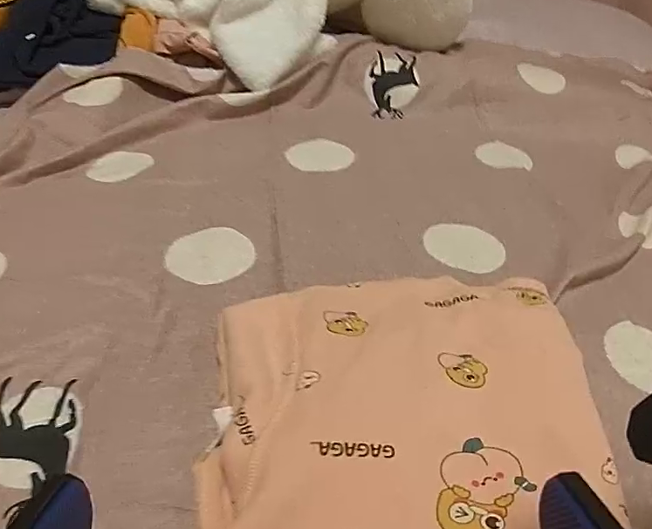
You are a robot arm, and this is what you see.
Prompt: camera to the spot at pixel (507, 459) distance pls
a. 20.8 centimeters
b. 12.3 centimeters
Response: a

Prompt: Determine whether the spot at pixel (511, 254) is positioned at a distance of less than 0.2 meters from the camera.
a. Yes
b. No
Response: b

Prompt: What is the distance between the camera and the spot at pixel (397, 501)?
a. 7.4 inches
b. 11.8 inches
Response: a

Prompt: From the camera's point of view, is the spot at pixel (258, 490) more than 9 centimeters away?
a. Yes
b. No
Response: a

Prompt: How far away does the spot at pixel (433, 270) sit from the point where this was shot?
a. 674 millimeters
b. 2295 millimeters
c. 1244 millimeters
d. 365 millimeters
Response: d

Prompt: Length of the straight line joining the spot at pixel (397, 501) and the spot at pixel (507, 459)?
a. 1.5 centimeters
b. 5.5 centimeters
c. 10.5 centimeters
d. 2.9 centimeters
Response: b

